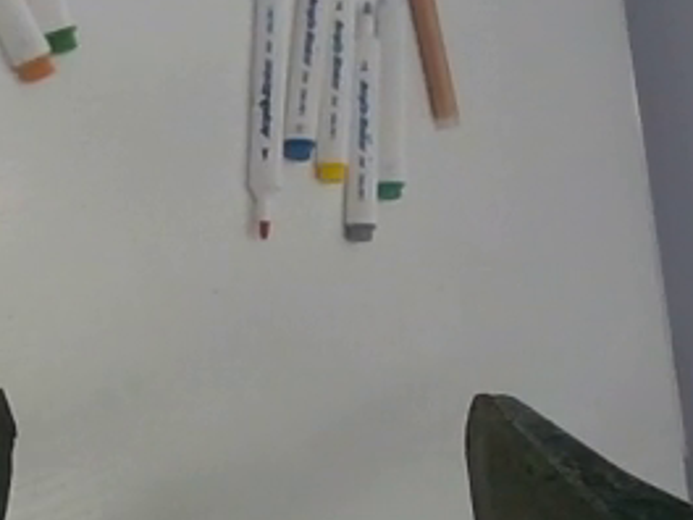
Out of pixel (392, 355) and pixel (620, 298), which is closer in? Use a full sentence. Measured from the camera, the closer of pixel (392, 355) and pixel (620, 298) is pixel (392, 355).
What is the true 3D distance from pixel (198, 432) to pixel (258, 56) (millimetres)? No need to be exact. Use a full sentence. Measured point to point, pixel (198, 432) and pixel (258, 56) are 152 mm apart.
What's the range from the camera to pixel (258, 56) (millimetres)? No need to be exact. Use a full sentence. The distance from the camera to pixel (258, 56) is 415 mm.
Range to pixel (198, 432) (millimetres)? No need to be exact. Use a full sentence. In camera coordinates, pixel (198, 432) has a depth of 371 mm.
